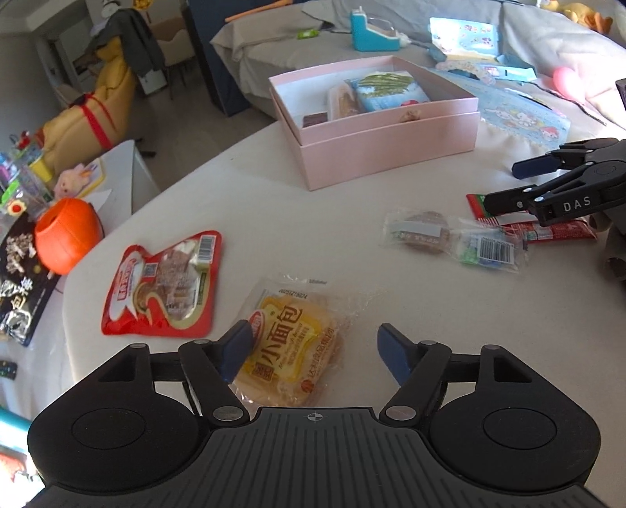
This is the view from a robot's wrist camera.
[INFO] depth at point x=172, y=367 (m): 0.083
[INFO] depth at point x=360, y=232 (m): 0.232
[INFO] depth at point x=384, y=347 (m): 0.123
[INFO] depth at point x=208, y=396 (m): 0.066
